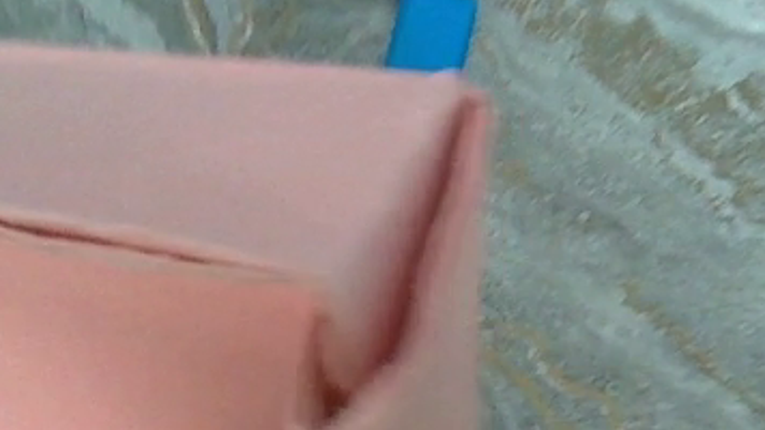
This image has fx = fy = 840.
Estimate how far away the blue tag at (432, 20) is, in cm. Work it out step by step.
Actual span: about 2.2 cm
Endpoints: (399, 12), (474, 30)
Apparent span = sqrt((474 - 399)^2 + (30 - 12)^2) = 77 px
Distance = focal length * actual span / apparent span = 840 * 2.2 / 77 = 24.0 cm
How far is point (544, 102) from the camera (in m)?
0.247
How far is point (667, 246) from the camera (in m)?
0.242
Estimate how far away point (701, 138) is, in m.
0.250
